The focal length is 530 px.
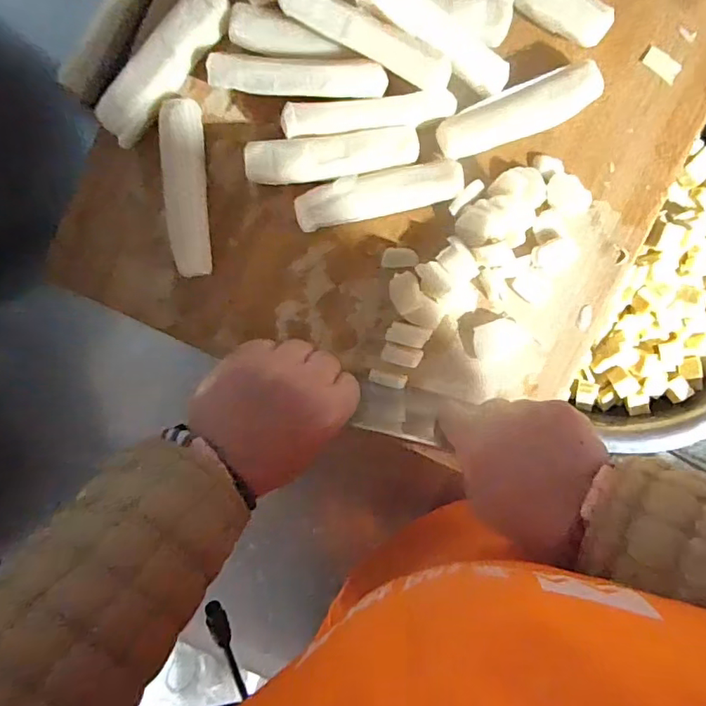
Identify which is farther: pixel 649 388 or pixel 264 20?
pixel 649 388

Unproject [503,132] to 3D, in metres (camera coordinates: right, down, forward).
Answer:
(0.118, -0.173, 0.403)

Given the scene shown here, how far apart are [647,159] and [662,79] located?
0.062m

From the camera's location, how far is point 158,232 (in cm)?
44.3

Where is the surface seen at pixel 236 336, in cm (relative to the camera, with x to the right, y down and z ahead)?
(-9.6, -1.5, 45.1)

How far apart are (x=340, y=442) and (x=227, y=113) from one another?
0.966 feet

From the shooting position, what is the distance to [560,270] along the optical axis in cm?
41.3

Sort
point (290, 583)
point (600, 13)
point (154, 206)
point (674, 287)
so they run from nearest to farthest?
1. point (600, 13)
2. point (154, 206)
3. point (290, 583)
4. point (674, 287)

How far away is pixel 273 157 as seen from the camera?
406 mm

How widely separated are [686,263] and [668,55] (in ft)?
1.075

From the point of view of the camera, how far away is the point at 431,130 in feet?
1.338

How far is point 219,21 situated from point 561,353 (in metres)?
0.369

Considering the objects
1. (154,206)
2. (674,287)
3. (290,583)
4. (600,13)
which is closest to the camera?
(600,13)

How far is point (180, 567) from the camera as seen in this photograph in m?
0.288

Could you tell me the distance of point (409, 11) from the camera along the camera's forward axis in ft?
1.192

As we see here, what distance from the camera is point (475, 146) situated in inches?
16.01

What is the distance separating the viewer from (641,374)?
674mm

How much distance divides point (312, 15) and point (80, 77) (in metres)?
0.191

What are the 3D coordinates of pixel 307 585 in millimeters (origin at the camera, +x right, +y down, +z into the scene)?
(-40, 214, 498)

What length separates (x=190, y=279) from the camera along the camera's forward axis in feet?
1.418

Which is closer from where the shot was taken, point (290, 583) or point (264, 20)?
point (264, 20)

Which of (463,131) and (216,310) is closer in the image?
(463,131)

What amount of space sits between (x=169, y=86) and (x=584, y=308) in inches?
14.59
